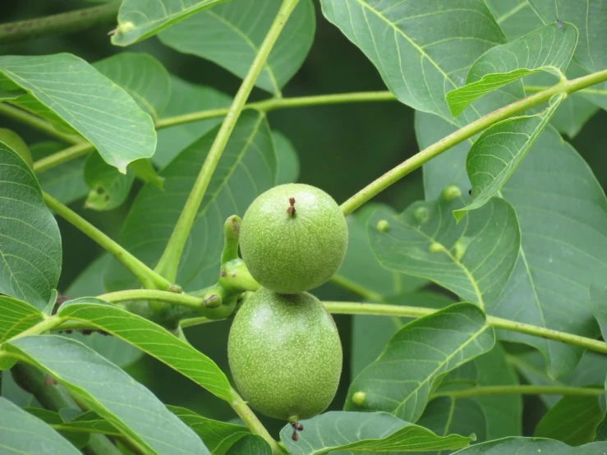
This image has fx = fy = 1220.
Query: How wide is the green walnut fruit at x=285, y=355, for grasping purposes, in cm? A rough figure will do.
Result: About 4 centimeters across.
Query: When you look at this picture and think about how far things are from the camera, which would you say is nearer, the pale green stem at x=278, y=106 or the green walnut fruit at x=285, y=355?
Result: The green walnut fruit is nearer.
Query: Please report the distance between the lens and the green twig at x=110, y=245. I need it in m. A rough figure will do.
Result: I'd estimate 0.45 meters.
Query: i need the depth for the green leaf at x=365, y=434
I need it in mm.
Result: It's 404 millimeters away.
